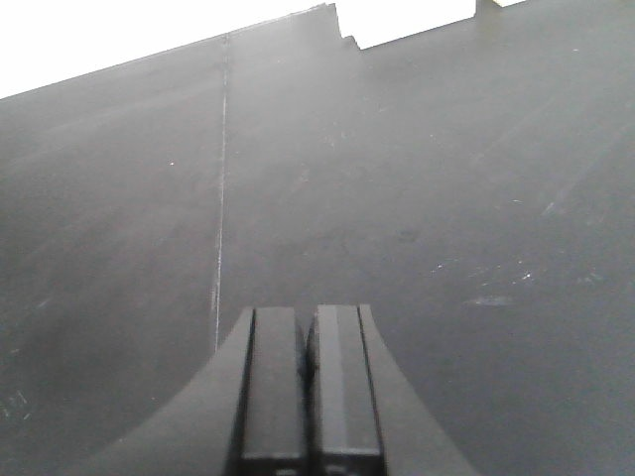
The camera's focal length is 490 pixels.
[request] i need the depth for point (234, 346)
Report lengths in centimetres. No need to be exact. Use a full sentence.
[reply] From where the picture was taken, point (234, 346) is about 10 cm away.
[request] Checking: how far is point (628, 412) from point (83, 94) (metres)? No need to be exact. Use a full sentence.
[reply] From point (628, 412) to point (83, 94) it is 0.68 m.
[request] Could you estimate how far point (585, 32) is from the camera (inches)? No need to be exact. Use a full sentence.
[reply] Along the camera's viewing axis, point (585, 32) is 18 in out.
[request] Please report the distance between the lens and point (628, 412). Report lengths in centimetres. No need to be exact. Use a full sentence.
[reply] Relative to the camera, point (628, 412) sits at a depth of 20 cm.
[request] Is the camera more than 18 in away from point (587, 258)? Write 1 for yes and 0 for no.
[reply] 0
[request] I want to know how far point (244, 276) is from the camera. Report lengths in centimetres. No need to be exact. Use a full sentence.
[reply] The depth of point (244, 276) is 32 cm.
